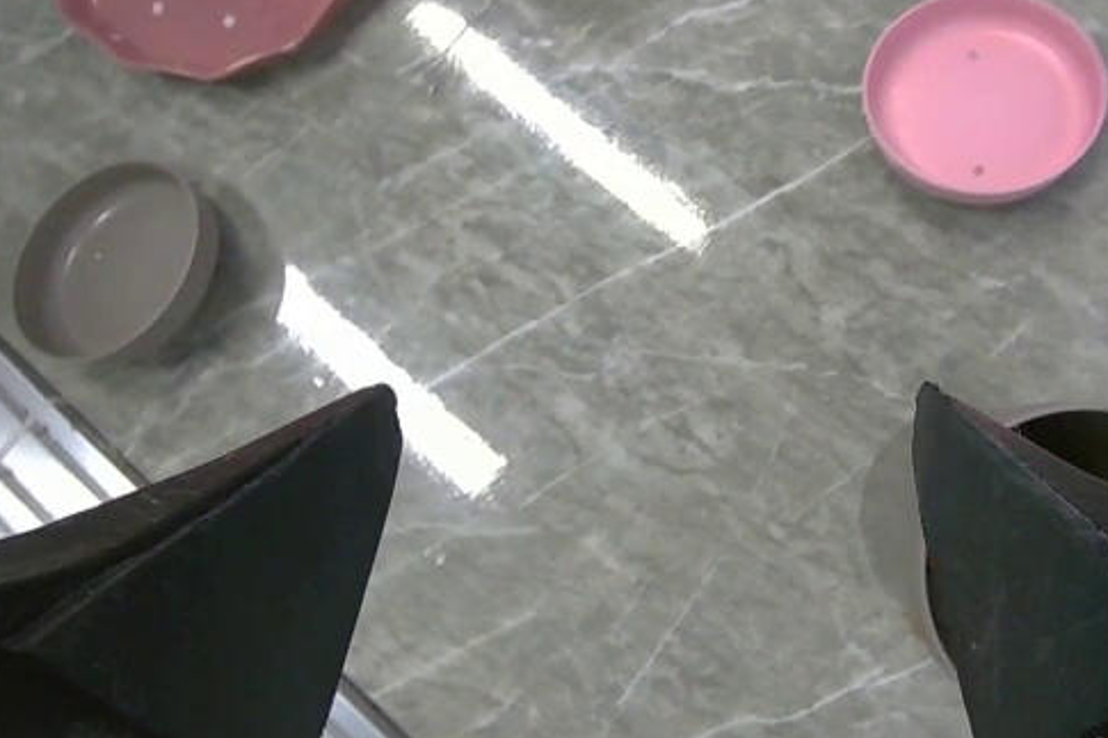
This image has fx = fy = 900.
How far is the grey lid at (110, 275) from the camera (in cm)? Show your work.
Physical size: about 10.8 cm
Edge pixels: (70, 356), (163, 170)
Apparent size = sqrt((163 - 70)^2 + (356 - 170)^2) = 208 px
Depth = focal length * physical size / apparent size = 900 * 10.8 / 208 = 46.7 cm
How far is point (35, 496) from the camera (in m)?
0.472
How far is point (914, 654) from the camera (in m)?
0.425
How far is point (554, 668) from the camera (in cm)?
43.8
